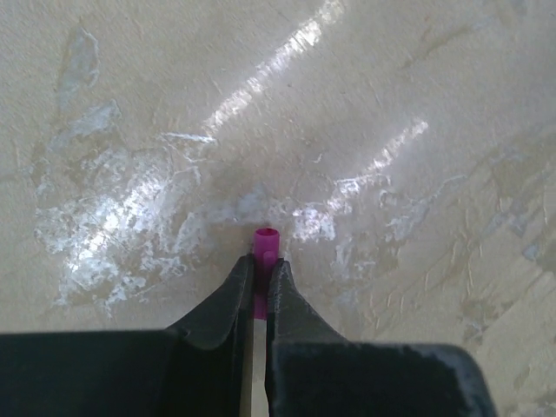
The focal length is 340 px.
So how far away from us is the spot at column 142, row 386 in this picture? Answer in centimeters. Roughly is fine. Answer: 3
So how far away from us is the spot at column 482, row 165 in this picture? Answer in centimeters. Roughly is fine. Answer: 16
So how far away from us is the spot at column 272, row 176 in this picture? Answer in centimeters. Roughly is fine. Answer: 15
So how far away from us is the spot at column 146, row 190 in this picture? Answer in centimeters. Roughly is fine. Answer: 15
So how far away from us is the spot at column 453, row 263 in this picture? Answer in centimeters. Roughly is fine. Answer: 17
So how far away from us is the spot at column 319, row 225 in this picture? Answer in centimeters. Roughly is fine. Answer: 16
